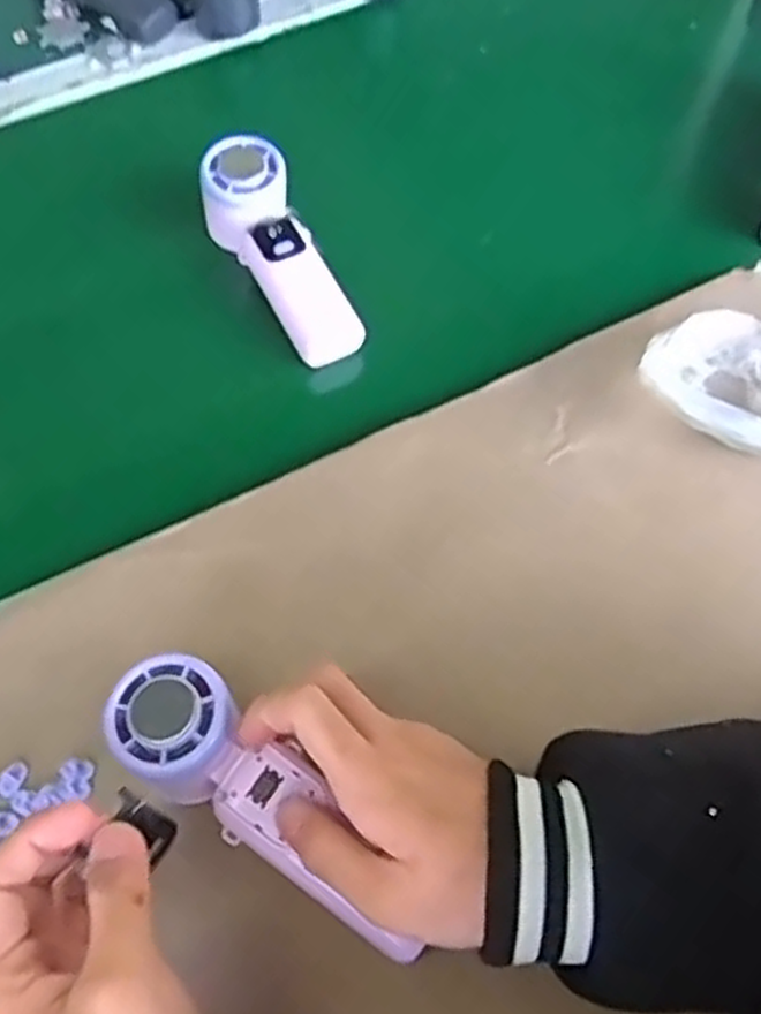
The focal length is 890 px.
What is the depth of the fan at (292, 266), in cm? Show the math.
Edges: (219, 139), (327, 366)
Real size ≈ 16.7 cm
Apparent size = √((327 − 219)² + (366 − 139)²) = 251 px
Distance = focal length × real size / apparent size = 890 × 16.7 / 251 = 59.2 cm
